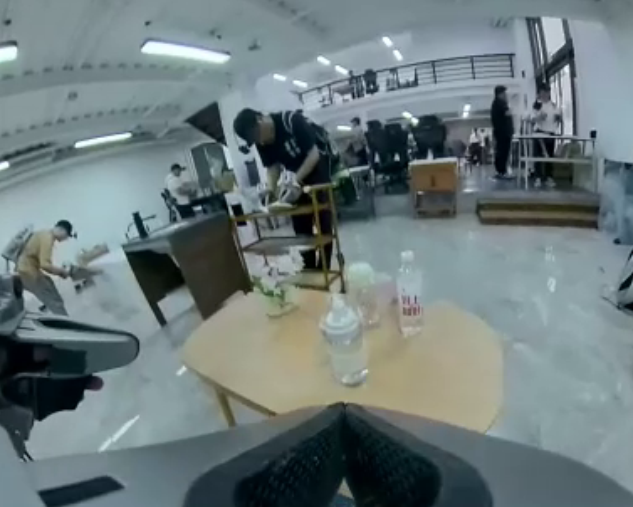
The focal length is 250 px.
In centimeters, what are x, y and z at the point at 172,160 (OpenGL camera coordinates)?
(-315.2, 205.5, -516.6)

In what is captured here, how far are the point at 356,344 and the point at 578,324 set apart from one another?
1375 mm

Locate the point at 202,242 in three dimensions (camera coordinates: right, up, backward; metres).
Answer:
(-0.721, 0.077, -1.568)

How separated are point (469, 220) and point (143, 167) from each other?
599.4cm

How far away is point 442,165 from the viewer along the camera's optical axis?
2878 mm

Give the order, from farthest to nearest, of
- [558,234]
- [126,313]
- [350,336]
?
[126,313] > [558,234] > [350,336]

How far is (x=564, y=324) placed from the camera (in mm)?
937

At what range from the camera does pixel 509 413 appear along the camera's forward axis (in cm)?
66.1

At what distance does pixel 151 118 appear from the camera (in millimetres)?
4327

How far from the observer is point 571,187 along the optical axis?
2.576 metres

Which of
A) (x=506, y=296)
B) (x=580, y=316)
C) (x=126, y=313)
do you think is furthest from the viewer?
(x=126, y=313)

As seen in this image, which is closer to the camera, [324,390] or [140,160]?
[324,390]

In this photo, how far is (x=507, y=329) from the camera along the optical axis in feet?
3.465

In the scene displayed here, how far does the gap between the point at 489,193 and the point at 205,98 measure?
16.320 feet

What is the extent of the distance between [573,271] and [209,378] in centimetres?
232.3

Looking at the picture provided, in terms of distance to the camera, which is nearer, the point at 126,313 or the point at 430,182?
the point at 126,313

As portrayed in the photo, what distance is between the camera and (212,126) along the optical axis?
488.4cm

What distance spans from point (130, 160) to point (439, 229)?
228.52 inches

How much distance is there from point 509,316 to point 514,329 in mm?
121

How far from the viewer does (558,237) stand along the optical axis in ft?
6.130

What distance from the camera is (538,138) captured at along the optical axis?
251.2 cm

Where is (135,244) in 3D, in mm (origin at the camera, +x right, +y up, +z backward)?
(-1266, 87, -1618)

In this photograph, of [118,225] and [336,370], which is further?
[118,225]
